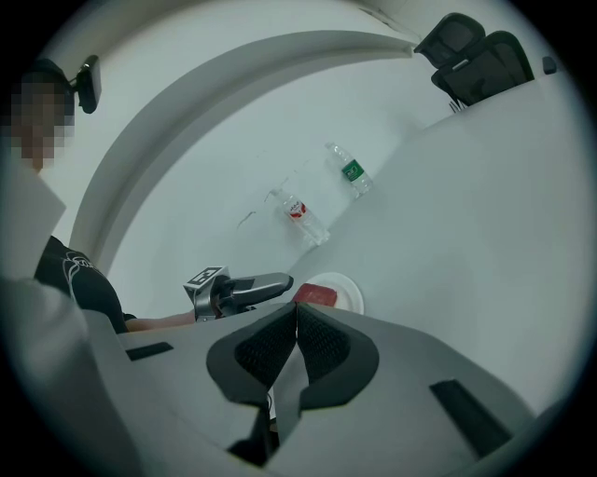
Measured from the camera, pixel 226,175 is 41 cm away.
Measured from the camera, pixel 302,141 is 47 cm away.
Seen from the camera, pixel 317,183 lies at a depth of 49 cm.
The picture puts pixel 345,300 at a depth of 19 cm.
